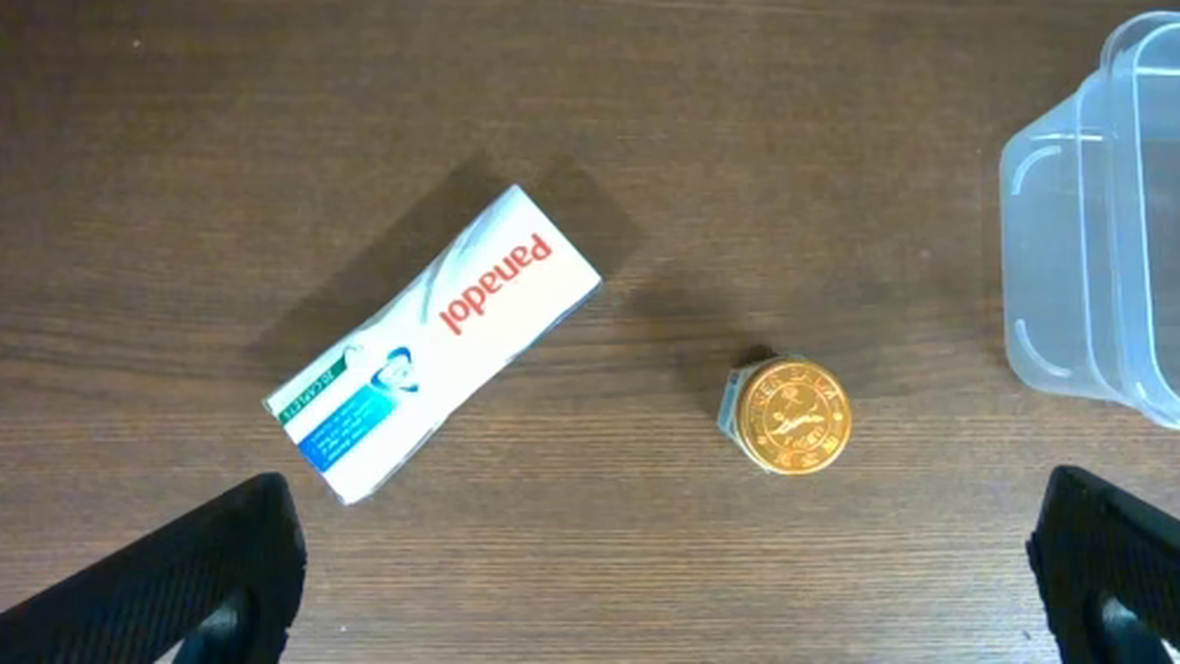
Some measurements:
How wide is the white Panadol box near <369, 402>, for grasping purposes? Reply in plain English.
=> The span of the white Panadol box near <369, 402> from edge to edge is 1.7 inches.
